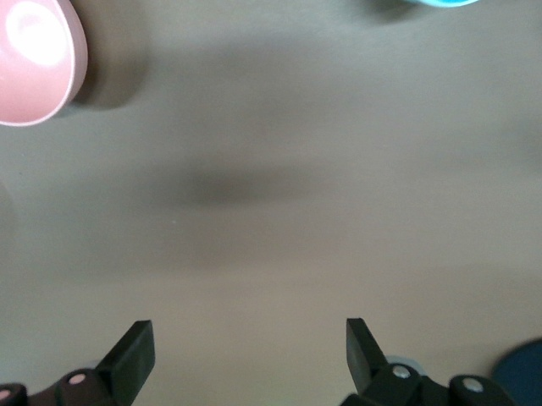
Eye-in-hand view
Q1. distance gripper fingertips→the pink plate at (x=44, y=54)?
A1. 31.3 centimetres

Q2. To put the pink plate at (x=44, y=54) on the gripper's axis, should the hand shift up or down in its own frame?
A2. up

